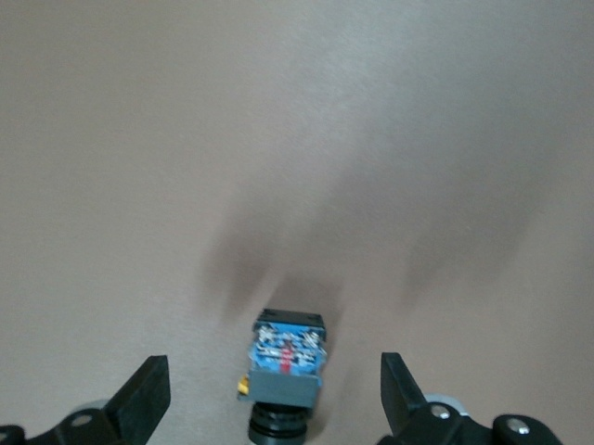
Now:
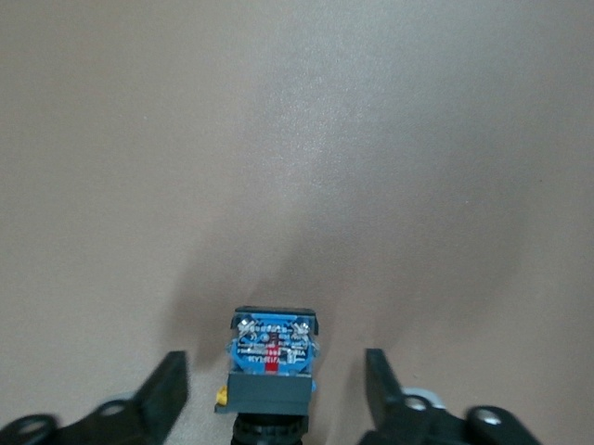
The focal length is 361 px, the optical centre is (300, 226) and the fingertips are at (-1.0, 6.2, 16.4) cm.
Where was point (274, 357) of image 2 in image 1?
[287, 360]
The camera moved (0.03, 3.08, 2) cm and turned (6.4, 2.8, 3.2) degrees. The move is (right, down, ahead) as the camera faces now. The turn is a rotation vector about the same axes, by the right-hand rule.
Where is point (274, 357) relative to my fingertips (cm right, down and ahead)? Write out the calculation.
Match in image 1: (287, 360)
Lens distortion: small
Without the rotation = (287, 360) rotated by (-6.4, -2.8, -3.2) degrees = (277, 410)
Parallax in y = 410 - 357 = 53 px
Pixels from centre = 410 - 226 = 184 px
Depth = (focal length * move down - pixels from centre * move ahead) / parallax = (361 * 3.08 - 184 * 2) / 53 = (1111.88 - 368) / 53 = 743.88 / 53 = 14.0 cm
Right of the camera = (x - centre x) * depth / focal length = (274 - 300) * 14.0 / 361 = -1.0 cm
Down from the camera = (y - centre y) * depth / focal length = (357 - 226) * 14.0 / 361 = 5.1 cm
Offset = (right, down, depth) - fingertips = (-1.0, 5.1, 14.0) - (-1.0, 6.2, 16.4) = (0.0, -1.1, -2.4) cm
Would the fingertips close on that exact spot? maybe
